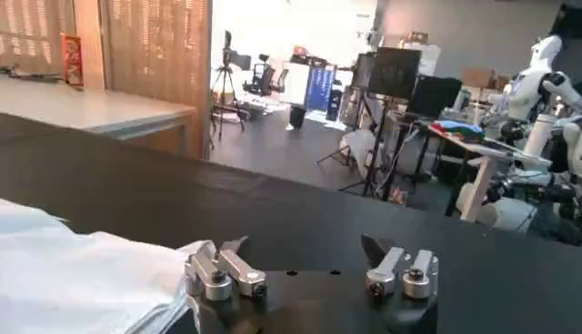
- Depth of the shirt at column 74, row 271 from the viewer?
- ~0.300 metres.
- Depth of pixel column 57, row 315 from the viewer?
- ~0.254 metres.
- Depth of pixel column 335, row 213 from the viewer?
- ~0.520 metres.
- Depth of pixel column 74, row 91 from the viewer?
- ~1.229 metres.
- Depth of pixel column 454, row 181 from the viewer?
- ~3.676 metres.
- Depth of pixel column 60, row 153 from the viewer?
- ~0.572 metres.
